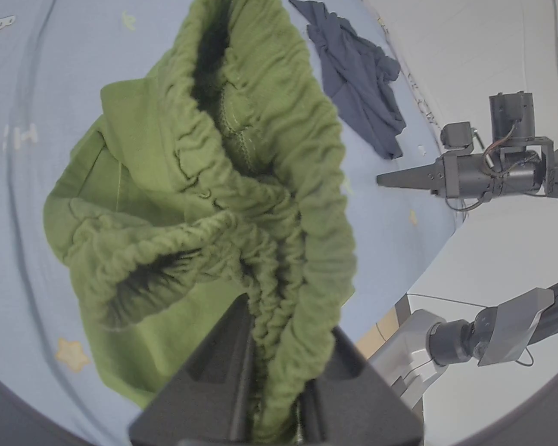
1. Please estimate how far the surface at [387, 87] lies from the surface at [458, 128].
around 13.4 inches
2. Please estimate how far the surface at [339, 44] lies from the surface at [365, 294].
around 21.0 inches
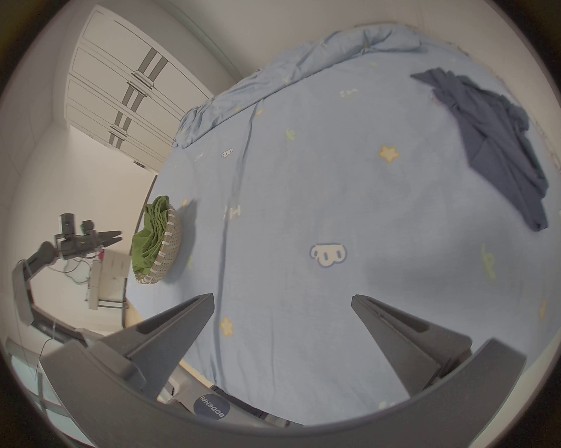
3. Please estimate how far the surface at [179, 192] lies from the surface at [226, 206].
around 14.2 inches
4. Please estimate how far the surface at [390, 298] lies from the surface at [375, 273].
around 1.5 inches
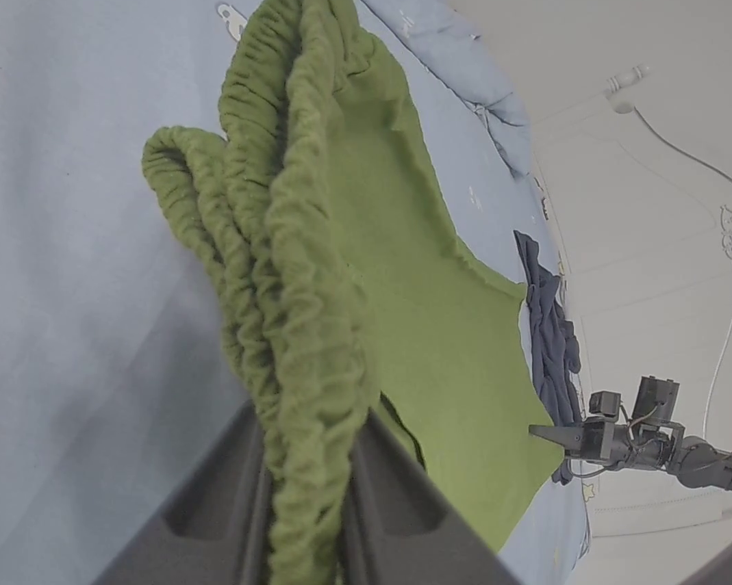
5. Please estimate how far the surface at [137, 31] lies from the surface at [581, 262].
around 47.7 inches
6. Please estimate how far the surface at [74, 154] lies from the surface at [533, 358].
around 25.3 inches
